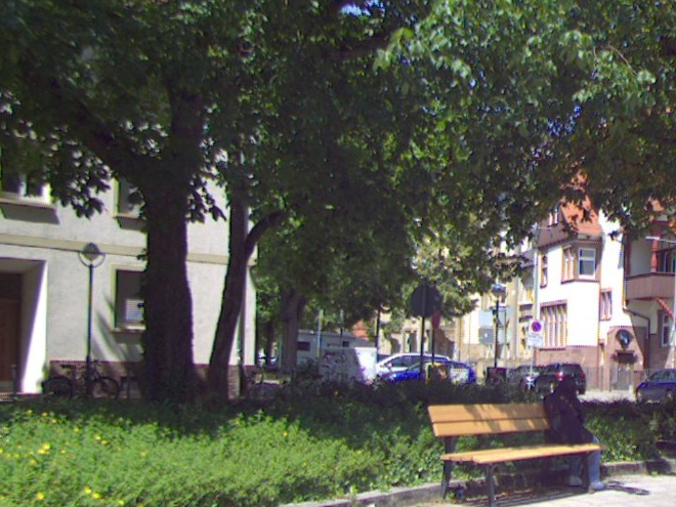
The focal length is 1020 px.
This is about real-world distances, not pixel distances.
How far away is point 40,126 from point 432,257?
37.6 metres

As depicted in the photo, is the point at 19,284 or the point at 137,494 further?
the point at 19,284

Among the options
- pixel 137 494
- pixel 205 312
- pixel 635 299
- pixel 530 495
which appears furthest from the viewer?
pixel 635 299

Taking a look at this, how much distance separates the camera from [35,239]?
28.0 metres

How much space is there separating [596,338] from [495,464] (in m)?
52.6

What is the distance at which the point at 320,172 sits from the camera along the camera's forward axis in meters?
15.8

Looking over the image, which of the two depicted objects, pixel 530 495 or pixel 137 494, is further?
pixel 530 495

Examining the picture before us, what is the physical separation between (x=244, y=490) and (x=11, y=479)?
1.63 meters

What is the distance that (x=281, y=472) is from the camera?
7.82 metres

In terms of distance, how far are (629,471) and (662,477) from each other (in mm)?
511

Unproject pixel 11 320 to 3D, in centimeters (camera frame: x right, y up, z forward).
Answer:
(-831, -176, 2818)

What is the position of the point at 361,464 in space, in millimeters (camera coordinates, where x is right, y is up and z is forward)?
(200, -1706, 8515)

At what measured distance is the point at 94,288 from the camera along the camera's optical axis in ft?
94.2

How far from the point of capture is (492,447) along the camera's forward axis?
880cm

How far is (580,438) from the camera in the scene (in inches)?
375

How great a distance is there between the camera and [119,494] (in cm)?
661

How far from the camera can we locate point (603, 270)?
59.1 metres

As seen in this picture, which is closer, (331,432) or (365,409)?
(331,432)

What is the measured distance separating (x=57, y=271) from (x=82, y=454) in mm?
21956

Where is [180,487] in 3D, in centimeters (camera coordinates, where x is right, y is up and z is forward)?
(-105, -153, 704)

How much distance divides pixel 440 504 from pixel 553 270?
56.1 metres

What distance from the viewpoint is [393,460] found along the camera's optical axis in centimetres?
902

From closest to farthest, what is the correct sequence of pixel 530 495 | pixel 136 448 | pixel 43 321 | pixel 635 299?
pixel 136 448 < pixel 530 495 < pixel 43 321 < pixel 635 299
